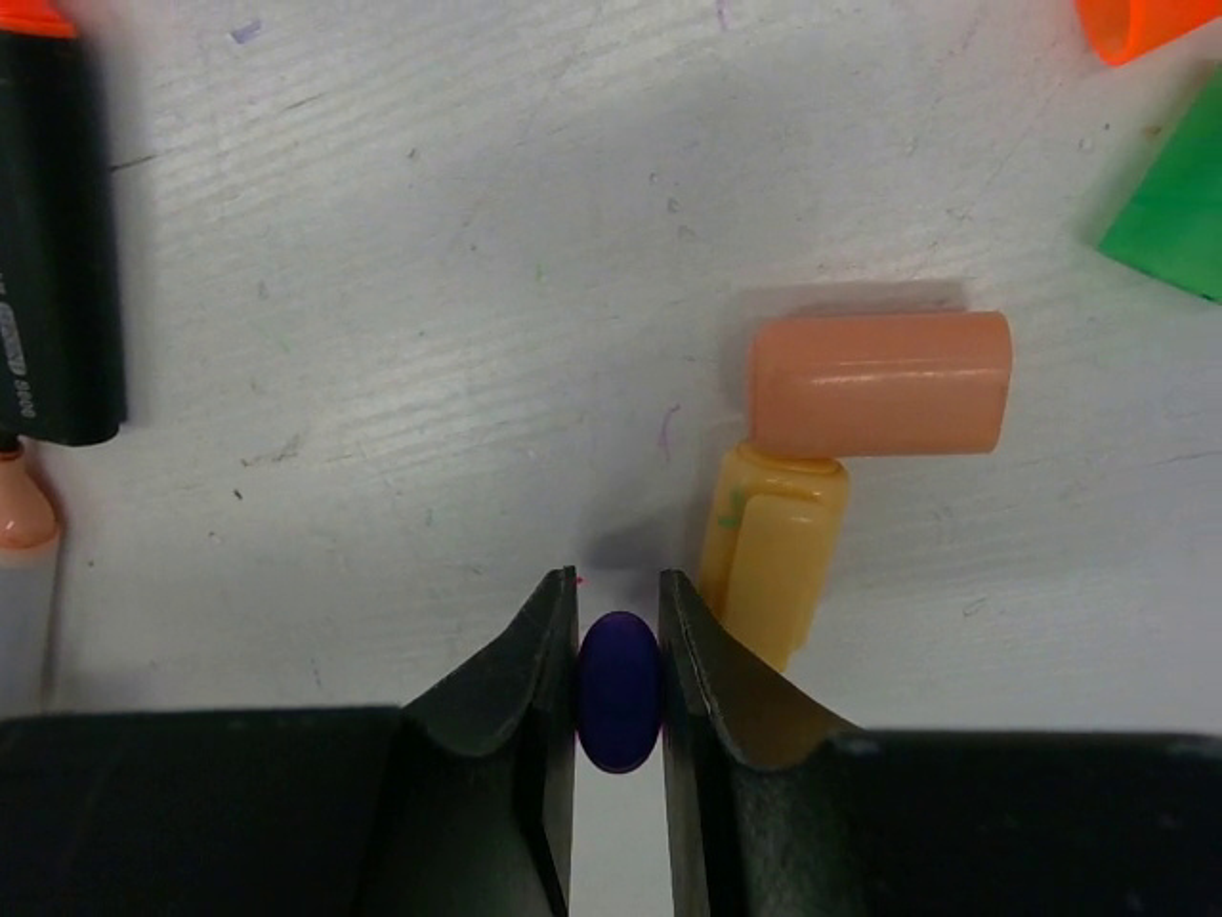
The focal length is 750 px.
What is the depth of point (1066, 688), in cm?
15.9
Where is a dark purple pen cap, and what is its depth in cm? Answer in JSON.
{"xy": [617, 692], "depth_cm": 12.7}
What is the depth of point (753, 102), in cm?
11.8
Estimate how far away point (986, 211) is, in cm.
12.1
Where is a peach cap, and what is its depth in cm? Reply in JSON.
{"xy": [881, 383], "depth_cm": 11.9}
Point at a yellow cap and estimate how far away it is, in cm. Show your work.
Position in the image: (768, 545)
Opposite edges: (705, 537), (828, 572)
Apparent size = √((828 − 705)² + (572 − 537)²) = 128 px
Physical size ≈ 2.3 cm
Distance = focal length × physical size / apparent size = 750 × 2.3 / 128 = 13.5 cm
